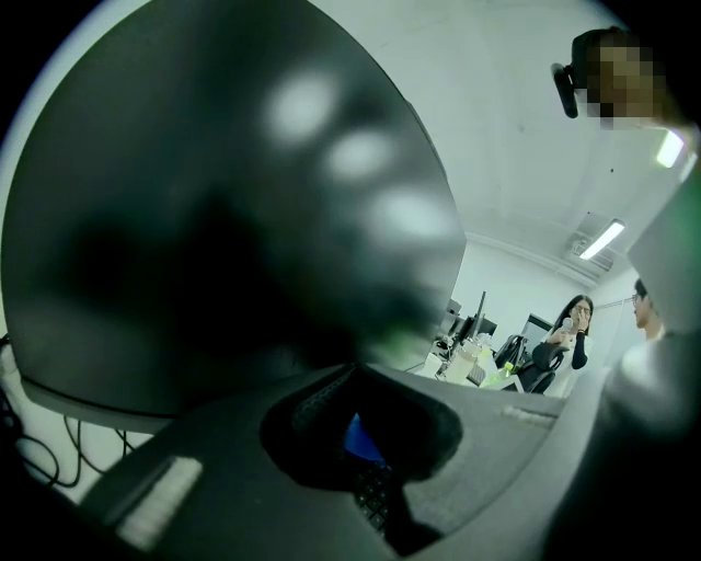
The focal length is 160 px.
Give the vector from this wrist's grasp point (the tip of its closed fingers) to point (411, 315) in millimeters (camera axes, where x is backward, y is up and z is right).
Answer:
(-116, 6, 76)

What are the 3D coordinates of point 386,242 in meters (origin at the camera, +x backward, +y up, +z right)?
(-0.147, 0.036, 0.031)

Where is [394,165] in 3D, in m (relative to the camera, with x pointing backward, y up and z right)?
(-0.128, 0.104, 0.038)

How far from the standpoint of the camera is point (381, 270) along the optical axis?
153 mm

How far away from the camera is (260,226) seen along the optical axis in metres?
0.078

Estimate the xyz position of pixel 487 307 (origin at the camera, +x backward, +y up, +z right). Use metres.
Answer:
(-2.887, -0.536, 2.844)

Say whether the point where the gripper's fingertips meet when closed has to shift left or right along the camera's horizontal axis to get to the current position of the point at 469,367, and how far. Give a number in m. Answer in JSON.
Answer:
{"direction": "right", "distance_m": 0.476}

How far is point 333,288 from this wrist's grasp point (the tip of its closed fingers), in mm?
54

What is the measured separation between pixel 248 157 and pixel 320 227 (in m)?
0.057

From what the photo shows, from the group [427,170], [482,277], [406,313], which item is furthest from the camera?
[482,277]

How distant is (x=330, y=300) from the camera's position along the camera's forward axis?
0.123m

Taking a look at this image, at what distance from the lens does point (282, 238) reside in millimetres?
87

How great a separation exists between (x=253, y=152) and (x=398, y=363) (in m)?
0.299

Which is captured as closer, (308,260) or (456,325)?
(308,260)

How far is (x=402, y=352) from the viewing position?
0.812 feet

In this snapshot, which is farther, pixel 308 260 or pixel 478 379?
pixel 478 379

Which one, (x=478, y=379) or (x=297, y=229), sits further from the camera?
(x=478, y=379)

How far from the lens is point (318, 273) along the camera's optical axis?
108 mm

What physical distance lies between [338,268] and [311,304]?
3.2 cm

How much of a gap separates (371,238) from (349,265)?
3.1 cm

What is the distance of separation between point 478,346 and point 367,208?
2.458 feet

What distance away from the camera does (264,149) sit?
0.065 metres

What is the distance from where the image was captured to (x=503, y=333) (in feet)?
8.497

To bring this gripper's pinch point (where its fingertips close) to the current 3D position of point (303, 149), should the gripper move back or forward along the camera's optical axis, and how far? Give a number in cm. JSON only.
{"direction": "back", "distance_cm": 3.2}

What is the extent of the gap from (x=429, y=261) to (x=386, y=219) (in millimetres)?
116

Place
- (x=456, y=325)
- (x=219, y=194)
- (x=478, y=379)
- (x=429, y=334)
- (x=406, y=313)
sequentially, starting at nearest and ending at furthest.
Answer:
(x=219, y=194), (x=406, y=313), (x=429, y=334), (x=478, y=379), (x=456, y=325)

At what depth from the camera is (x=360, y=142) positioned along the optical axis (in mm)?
100
